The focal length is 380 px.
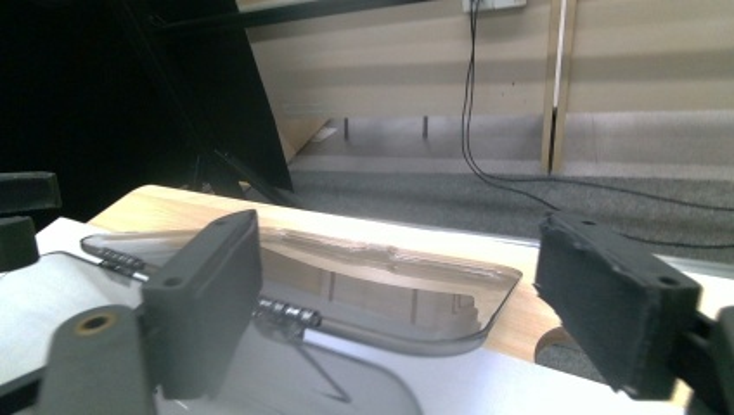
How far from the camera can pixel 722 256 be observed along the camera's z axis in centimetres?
96.9

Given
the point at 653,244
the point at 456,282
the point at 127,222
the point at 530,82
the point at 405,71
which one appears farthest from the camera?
the point at 405,71

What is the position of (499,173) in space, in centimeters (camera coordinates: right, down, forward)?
(51.0, -12.9, 142.8)

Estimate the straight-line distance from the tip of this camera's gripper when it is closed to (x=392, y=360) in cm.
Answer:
12.8

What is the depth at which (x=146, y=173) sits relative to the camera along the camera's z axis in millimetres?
1341

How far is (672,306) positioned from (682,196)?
143.0 cm

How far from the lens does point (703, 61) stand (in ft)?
3.160

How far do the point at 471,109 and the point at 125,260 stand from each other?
1258 mm

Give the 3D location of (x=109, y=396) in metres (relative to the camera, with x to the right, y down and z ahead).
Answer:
(-0.033, 0.024, 0.048)

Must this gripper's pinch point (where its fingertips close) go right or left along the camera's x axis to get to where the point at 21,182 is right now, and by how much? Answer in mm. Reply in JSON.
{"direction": "left", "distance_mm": 231}

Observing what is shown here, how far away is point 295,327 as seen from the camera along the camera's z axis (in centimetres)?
12.6

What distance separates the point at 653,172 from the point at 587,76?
441mm

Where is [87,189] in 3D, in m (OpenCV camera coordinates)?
(-0.875, -0.058, 1.171)

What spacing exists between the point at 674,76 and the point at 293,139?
5.038 feet

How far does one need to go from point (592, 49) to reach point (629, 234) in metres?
0.542

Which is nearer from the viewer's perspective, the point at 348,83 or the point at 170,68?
the point at 170,68

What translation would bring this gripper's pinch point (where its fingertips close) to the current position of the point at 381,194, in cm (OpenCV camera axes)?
(5.6, -6.1, 139.7)

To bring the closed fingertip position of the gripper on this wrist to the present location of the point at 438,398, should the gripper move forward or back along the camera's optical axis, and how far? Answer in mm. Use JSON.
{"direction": "forward", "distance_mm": 80}

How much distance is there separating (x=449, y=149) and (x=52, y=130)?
138.8cm

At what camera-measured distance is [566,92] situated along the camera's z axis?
3.774 feet

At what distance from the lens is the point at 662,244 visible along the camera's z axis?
1.039m

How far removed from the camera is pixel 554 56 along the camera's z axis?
3.575ft

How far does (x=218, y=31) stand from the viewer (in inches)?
41.86

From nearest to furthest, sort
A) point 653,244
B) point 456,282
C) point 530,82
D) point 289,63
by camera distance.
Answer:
point 456,282 < point 653,244 < point 530,82 < point 289,63

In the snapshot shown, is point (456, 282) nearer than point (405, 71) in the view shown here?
Yes

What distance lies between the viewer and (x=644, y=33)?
0.974 meters

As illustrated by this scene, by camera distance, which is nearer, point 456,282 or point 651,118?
point 456,282
